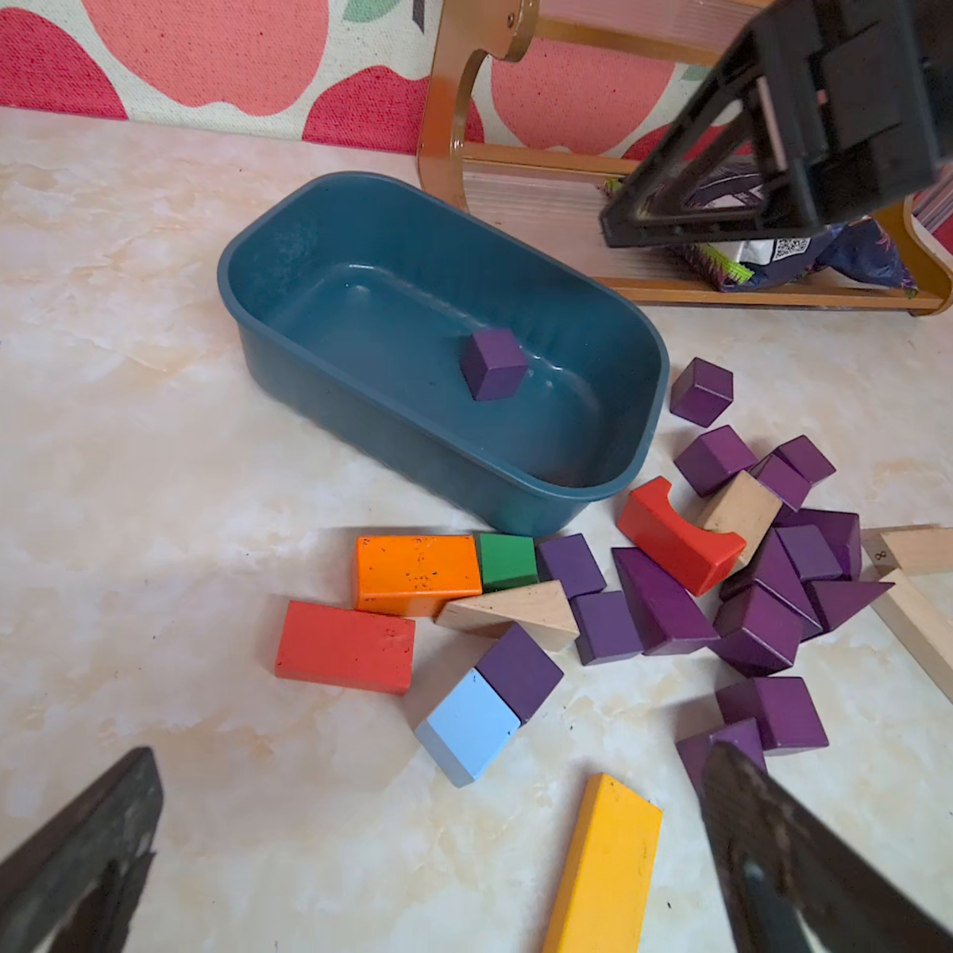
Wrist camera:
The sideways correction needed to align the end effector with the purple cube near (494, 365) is 0.043 meters right.
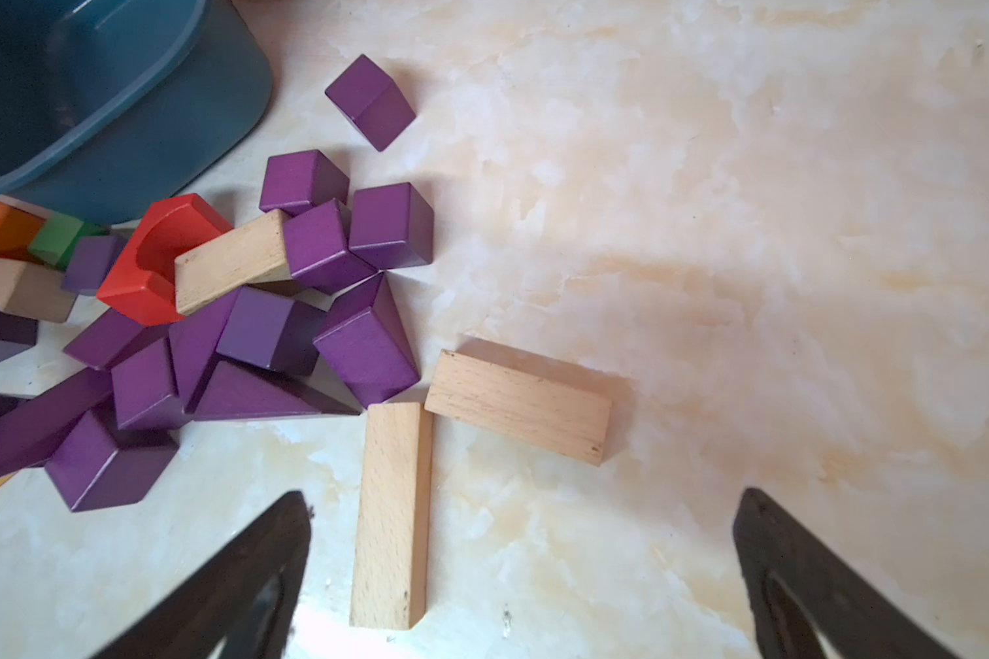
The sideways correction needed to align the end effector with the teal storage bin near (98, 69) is 0.314 meters left.
